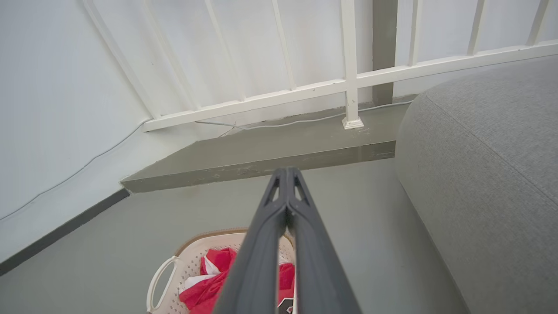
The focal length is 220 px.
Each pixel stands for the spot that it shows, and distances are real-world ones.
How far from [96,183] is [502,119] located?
1.209 meters

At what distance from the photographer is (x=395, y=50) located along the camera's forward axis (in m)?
0.824

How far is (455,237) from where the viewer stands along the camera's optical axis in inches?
12.52

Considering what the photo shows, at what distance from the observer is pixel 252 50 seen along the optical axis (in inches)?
36.05

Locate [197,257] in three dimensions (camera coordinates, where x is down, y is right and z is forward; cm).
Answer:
(23.6, -18.8, 49.5)

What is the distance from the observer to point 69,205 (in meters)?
0.823

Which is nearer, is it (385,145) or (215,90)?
(385,145)

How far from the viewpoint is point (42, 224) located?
78.4 cm

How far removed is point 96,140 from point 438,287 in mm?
1138

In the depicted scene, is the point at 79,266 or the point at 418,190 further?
the point at 79,266

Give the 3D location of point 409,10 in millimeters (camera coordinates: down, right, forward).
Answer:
(-523, 471, 746)

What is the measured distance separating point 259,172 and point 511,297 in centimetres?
69.2

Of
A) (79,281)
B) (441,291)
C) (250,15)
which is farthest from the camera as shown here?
(250,15)

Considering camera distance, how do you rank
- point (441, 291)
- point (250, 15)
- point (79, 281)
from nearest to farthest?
point (441, 291) < point (79, 281) < point (250, 15)

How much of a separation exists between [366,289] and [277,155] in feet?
1.596

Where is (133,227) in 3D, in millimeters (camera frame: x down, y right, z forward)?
(262, -530, 773)

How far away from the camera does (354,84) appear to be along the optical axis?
72.9 cm

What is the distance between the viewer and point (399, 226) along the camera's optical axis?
1.747ft

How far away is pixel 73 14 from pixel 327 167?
984 millimetres

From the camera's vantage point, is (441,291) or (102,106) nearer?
(441,291)

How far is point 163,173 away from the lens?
88.5 cm

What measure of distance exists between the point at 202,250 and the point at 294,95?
561 millimetres

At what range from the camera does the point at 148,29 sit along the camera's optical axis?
0.790 meters
